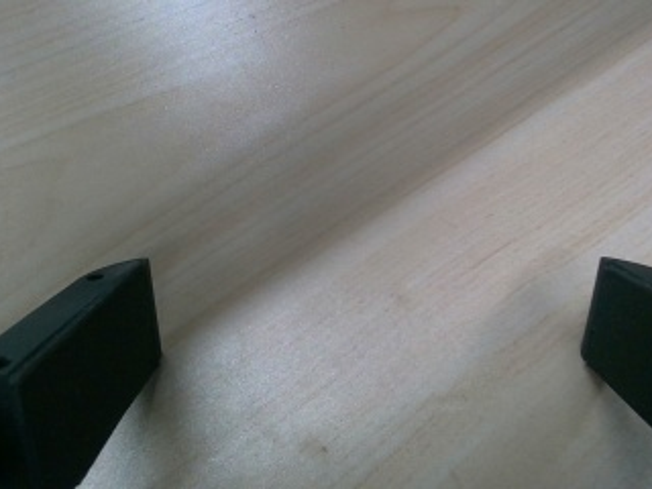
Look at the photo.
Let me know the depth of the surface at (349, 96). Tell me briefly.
Looks like 153 mm.
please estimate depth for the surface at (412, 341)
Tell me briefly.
122 mm from the camera.
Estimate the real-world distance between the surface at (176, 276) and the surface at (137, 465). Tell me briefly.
53 mm
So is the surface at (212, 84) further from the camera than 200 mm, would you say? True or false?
False
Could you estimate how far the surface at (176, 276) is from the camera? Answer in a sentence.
The depth is 128 mm.
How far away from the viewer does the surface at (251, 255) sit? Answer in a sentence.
Its depth is about 131 mm.
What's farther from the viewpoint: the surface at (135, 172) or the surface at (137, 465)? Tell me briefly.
Farther: the surface at (135, 172)
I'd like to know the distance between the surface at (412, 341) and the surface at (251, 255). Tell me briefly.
Approximately 52 mm.
